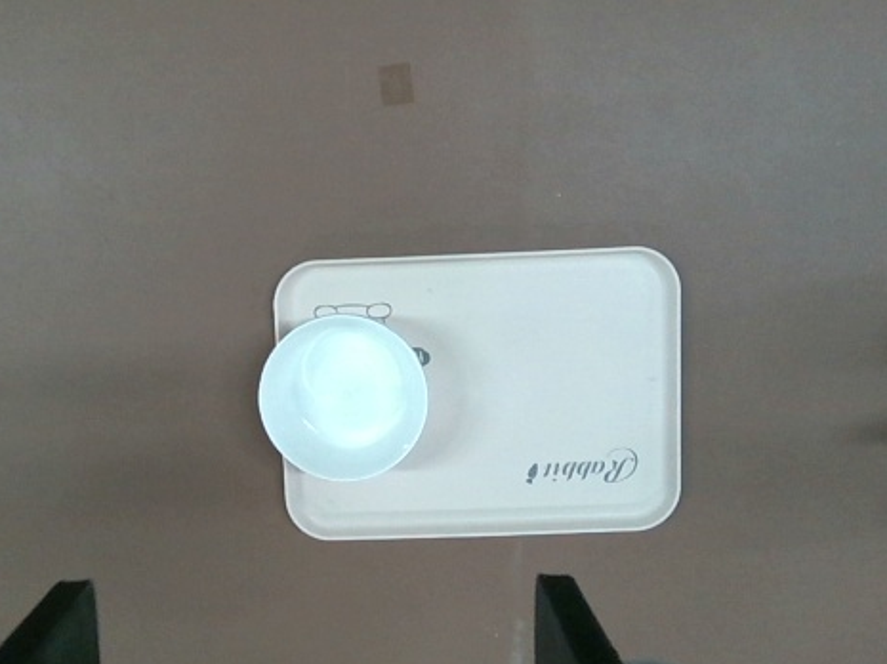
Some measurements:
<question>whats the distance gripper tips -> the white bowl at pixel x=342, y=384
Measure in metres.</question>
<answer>0.392 m</answer>
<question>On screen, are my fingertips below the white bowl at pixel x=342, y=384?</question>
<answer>yes</answer>
